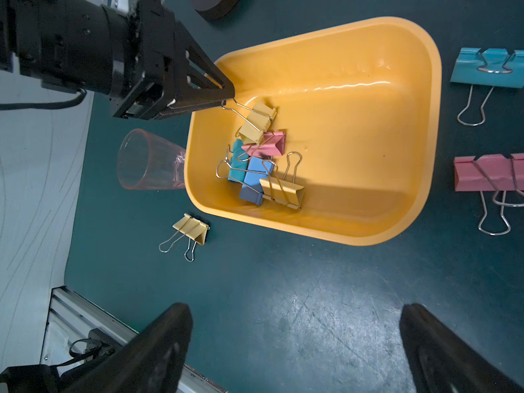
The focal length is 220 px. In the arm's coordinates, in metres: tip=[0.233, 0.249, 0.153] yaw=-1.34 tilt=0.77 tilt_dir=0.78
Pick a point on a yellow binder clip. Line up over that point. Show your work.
Yellow binder clip: at (281, 191)
Where the gripper would land: (357, 270)
Offset right in the image ≈ -0.074 m
Offset up in the image ≈ 0.077 m
Image right, in the arm's axes = (cos(yaw), sin(yaw)) = (cos(-1.34), sin(-1.34)) = (0.229, -0.973)
Image up, in the arm's axes = (-sin(yaw), cos(yaw)) = (0.973, 0.229)
Move = offset right * image right + offset up * image up = -0.074 * (0.229, -0.973) + 0.077 * (0.973, 0.229) = (0.058, 0.090) m
Goal = tip + move = (0.233, 0.249) + (0.058, 0.090) = (0.291, 0.339) m
Length of the move = sqrt(0.058^2 + 0.090^2) = 0.107 m
Already lined up (within 0.02 m)? 0.107 >= 0.02, so no
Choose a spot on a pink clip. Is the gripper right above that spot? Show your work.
Pink clip: at (471, 180)
Where the gripper would land: (357, 270)
Offset right in the image ≈ 0.094 m
Offset up in the image ≈ 0.072 m
Image right, in the arm's axes = (cos(yaw), sin(yaw)) = (cos(-1.34), sin(-1.34)) = (0.229, -0.973)
Image up, in the arm's axes = (-sin(yaw), cos(yaw)) = (0.973, 0.229)
Move = offset right * image right + offset up * image up = 0.094 * (0.229, -0.973) + 0.072 * (0.973, 0.229) = (0.092, -0.075) m
Goal = tip + move = (0.233, 0.249) + (0.092, -0.075) = (0.325, 0.174) m
Length of the move = sqrt(0.092^2 + (-0.075)^2) = 0.119 m
Lined up (within 0.02 m)? 0.119 >= 0.02, so no
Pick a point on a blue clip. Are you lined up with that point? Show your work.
Blue clip: at (250, 193)
Where the gripper would land: (357, 270)
Offset right in the image ≈ -0.120 m
Offset up in the image ≈ 0.080 m
Image right, in the arm's axes = (cos(yaw), sin(yaw)) = (cos(-1.34), sin(-1.34)) = (0.229, -0.973)
Image up, in the arm's axes = (-sin(yaw), cos(yaw)) = (0.973, 0.229)
Move = offset right * image right + offset up * image up = -0.120 * (0.229, -0.973) + 0.080 * (0.973, 0.229) = (0.050, 0.135) m
Goal = tip + move = (0.233, 0.249) + (0.050, 0.135) = (0.283, 0.384) m
Length of the move = sqrt(0.050^2 + 0.135^2) = 0.144 m
Lined up (within 0.02 m)? 0.144 >= 0.02, so no
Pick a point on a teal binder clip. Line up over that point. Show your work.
Teal binder clip: at (486, 62)
Where the gripper would land: (357, 270)
Offset right in the image ≈ 0.114 m
Offset up in the image ≈ 0.163 m
Image right, in the arm's axes = (cos(yaw), sin(yaw)) = (cos(-1.34), sin(-1.34)) = (0.229, -0.973)
Image up, in the arm's axes = (-sin(yaw), cos(yaw)) = (0.973, 0.229)
Move = offset right * image right + offset up * image up = 0.114 * (0.229, -0.973) + 0.163 * (0.973, 0.229) = (0.185, -0.074) m
Goal = tip + move = (0.233, 0.249) + (0.185, -0.074) = (0.418, 0.175) m
Length of the move = sqrt(0.185^2 + (-0.074)^2) = 0.199 m
Already lined up (within 0.02 m)? 0.199 >= 0.02, so no
